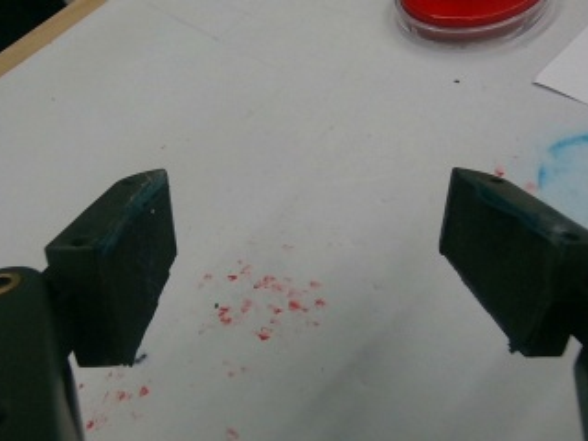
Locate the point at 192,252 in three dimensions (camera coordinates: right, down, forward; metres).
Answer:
(-0.048, 0.015, 0.186)

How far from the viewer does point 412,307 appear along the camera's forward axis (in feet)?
0.487

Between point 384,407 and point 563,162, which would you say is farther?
point 563,162

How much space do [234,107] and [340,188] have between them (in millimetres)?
90

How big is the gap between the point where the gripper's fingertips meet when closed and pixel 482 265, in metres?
0.046

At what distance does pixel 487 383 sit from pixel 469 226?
0.063m

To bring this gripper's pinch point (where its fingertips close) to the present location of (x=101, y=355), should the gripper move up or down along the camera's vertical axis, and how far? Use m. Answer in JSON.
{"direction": "down", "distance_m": 0.031}

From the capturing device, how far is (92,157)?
0.241 meters

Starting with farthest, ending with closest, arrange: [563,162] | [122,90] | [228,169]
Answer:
[122,90]
[228,169]
[563,162]

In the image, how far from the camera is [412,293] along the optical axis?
0.151 metres

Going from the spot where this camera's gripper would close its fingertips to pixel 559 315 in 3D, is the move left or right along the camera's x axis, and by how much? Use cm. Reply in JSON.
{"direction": "right", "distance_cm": 4.8}

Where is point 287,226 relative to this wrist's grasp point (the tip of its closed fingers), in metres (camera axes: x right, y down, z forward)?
(-0.006, 0.007, 0.073)

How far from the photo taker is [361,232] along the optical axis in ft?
0.557

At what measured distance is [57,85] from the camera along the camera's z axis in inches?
11.70

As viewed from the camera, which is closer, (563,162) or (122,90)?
(563,162)

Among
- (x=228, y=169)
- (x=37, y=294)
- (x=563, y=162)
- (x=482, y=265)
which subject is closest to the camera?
(x=37, y=294)

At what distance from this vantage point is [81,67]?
0.302 metres

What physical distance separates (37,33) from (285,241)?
37.6 cm

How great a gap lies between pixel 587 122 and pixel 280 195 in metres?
0.136

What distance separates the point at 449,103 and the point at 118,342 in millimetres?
179

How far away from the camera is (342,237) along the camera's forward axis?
171mm

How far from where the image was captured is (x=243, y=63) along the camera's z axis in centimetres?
25.1

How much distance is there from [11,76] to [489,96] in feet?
1.174

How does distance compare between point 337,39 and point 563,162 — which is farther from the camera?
point 337,39

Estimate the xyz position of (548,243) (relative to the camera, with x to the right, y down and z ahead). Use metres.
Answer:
(0.048, 0.004, 0.075)

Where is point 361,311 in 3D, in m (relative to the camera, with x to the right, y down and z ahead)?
(0.026, 0.035, 0.153)

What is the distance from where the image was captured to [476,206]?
9.6 cm
